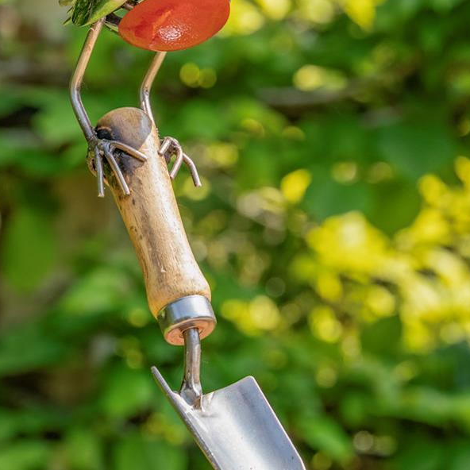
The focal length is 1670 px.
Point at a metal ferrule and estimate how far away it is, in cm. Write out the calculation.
Location: (186, 317)
Endpoints: (159, 328), (212, 309)
Size in pixels = √((212 − 159)² + (328 − 309)²) = 56 px
Real size ≈ 2.7 cm
Distance = focal length × real size / size in pixels = 1670 × 2.7 / 56 = 80.5 cm
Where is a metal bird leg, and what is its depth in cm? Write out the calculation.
Location: (86, 123)
Endpoints: (89, 28), (126, 193)
Size in pixels = √((126 − 89)² + (193 − 28)²) = 169 px
Real size ≈ 8.6 cm
Distance = focal length × real size / size in pixels = 1670 × 8.6 / 169 = 85.0 cm
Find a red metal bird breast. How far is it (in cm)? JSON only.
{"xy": [180, 13], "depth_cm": 83.9}
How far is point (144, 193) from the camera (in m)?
0.843
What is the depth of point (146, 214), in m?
0.839
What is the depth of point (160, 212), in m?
0.840
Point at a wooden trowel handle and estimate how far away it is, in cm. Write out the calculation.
Location: (152, 212)
Endpoints: (121, 109), (179, 338)
Size in pixels = √((179 − 121)² + (338 − 109)²) = 236 px
Real size ≈ 11.9 cm
Distance = focal length × real size / size in pixels = 1670 × 11.9 / 236 = 84.2 cm
